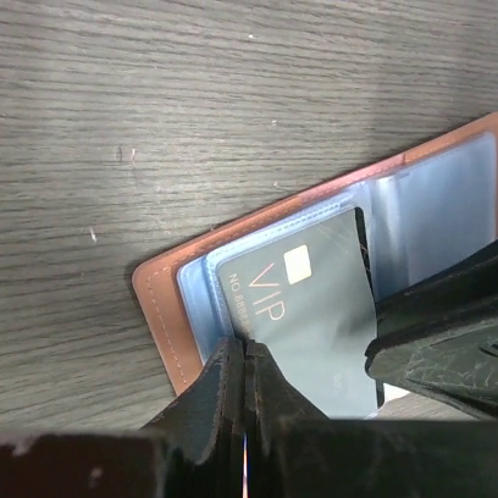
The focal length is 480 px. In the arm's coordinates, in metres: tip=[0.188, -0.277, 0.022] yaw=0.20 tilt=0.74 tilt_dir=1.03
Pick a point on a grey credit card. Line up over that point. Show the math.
Grey credit card: pixel (308, 305)
Going straight down, the gripper lands at: (226, 341)
Offset right in the picture ≈ 0.027 m
Offset up in the picture ≈ 0.010 m
Picture right, in the arm's axes = (cos(yaw), sin(yaw)) = (cos(0.20), sin(0.20)) = (0.980, 0.199)
Picture up, in the arm's axes = (-sin(yaw), cos(yaw)) = (-0.199, 0.980)
Move = offset right × picture right + offset up × picture up = 0.027 × (0.980, 0.199) + 0.010 × (-0.199, 0.980) = (0.024, 0.015) m
Target = tip + move = (0.188, -0.277) + (0.024, 0.015) = (0.212, -0.262) m
Length of the move = √(0.024² + 0.015²) = 0.028 m
Lined up before moving (within 0.02 m)? 0.028 ≥ 0.02, so no
